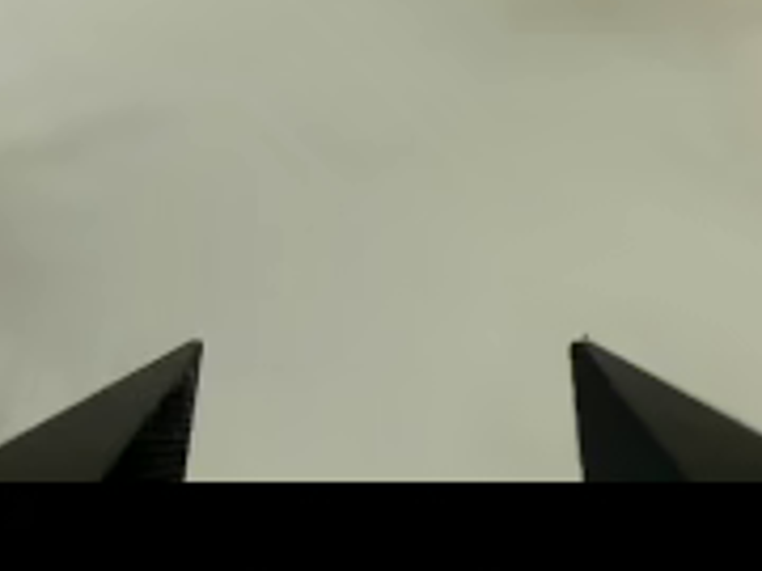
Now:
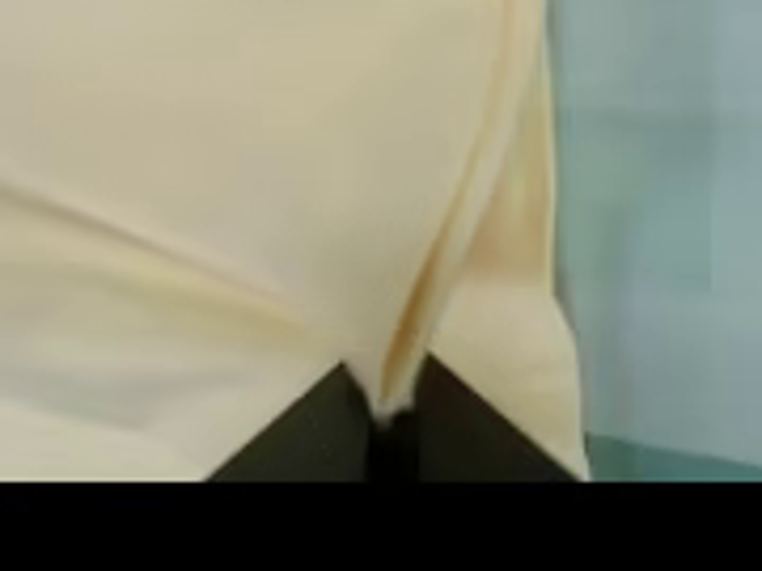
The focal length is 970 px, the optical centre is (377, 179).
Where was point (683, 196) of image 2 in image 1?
out of view
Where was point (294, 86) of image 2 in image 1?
out of view
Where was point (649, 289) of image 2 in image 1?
out of view
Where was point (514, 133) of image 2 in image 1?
out of view
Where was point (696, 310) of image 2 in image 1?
out of view
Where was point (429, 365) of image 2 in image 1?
on the gripper
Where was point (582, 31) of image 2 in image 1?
out of view
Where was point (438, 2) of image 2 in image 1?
out of view
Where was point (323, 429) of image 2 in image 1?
on the gripper
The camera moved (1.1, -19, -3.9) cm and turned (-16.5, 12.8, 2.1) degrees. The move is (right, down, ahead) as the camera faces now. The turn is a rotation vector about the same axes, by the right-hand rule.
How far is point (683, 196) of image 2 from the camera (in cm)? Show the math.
In image 1: out of view, so can't triangulate
Depth: about 19.9 cm
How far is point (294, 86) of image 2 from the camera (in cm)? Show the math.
In image 1: out of view, so can't triangulate
Depth: about 22.7 cm
